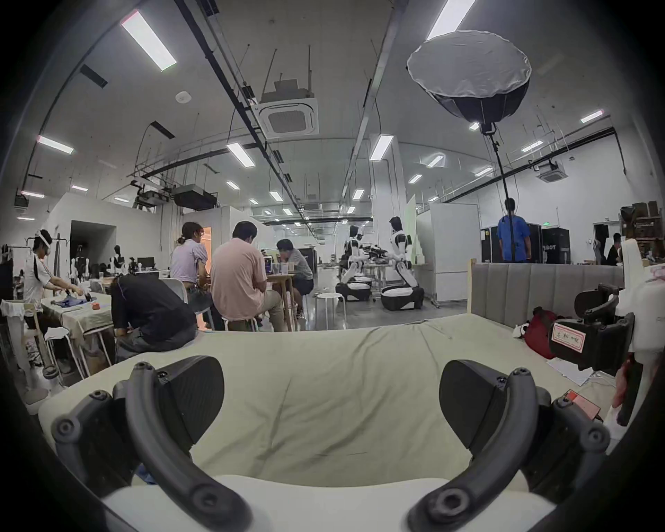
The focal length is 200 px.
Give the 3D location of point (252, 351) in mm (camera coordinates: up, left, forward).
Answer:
(-394, 374, 816)

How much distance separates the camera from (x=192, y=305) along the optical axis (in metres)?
1.410

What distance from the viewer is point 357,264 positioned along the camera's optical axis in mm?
3995

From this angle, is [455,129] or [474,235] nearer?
[474,235]

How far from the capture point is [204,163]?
5.559 meters

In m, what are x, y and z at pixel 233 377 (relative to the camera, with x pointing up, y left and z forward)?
(-0.402, 0.362, 0.587)

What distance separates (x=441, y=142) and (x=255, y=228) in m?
7.188

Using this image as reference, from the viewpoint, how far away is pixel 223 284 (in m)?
1.358

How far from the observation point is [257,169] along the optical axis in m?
6.231

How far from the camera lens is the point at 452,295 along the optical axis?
118.85 inches

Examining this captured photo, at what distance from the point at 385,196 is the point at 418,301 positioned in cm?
411.3

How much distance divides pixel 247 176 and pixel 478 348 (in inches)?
317.03

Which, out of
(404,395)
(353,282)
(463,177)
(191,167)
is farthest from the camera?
(463,177)

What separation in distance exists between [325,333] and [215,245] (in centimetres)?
666.2

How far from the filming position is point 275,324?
1918 millimetres

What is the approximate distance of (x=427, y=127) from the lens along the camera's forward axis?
4764mm

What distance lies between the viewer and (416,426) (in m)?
0.348

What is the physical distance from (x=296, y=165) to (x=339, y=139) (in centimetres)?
205.5

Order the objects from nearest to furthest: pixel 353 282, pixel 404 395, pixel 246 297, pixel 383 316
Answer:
pixel 404 395 → pixel 246 297 → pixel 383 316 → pixel 353 282

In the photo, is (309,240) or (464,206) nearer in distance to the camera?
(464,206)

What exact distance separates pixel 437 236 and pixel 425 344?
8.890 feet

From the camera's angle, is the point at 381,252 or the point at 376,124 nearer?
the point at 381,252

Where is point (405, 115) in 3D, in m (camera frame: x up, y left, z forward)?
(4.360, -2.094, 4.351)
